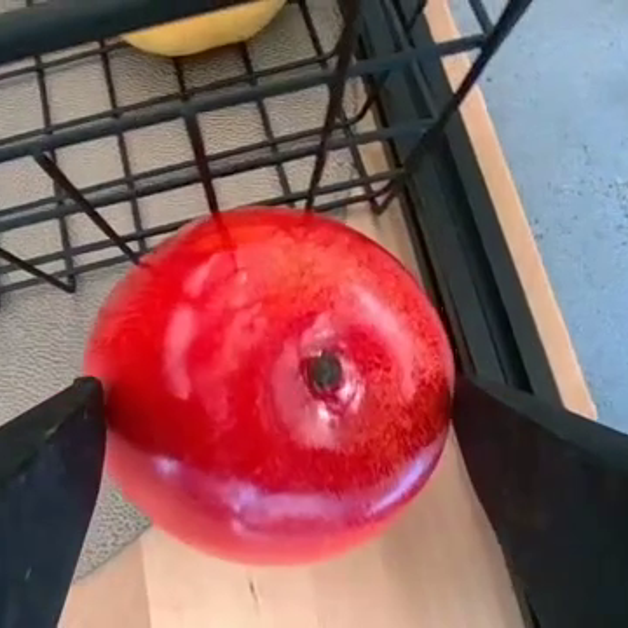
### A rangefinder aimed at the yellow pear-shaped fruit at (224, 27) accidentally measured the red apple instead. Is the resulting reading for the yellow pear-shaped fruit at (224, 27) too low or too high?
too low

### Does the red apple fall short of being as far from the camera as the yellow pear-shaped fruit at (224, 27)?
yes

